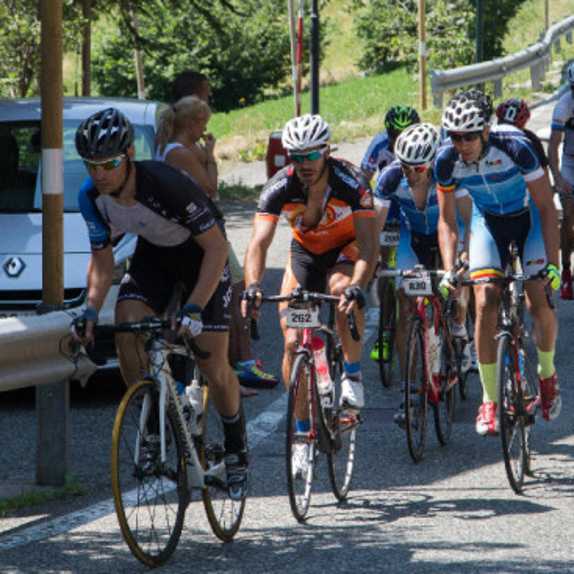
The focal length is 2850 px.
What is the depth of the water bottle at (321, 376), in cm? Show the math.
Endpoints: (319, 337), (328, 408)
True span ≈ 35.9 cm
Span in pixels = √((328 − 319)² + (408 − 337)²) = 72 px
Distance from the camera = focal length × true span / span in pixels = 2850 × 35.9 / 72 = 1421.0 cm
